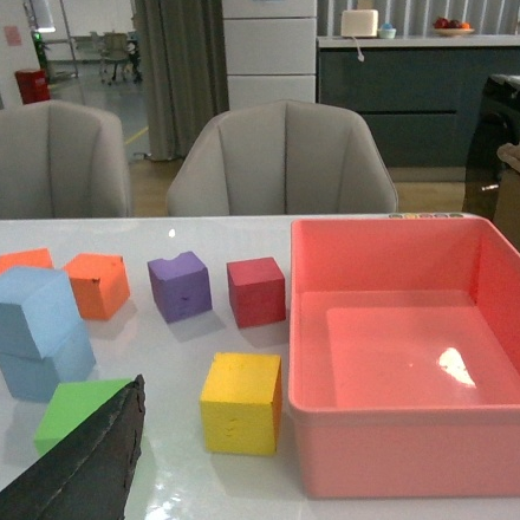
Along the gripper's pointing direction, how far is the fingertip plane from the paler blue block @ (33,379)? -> Roughly 265 mm
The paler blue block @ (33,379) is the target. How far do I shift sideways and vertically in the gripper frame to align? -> 248 mm left / 237 mm down
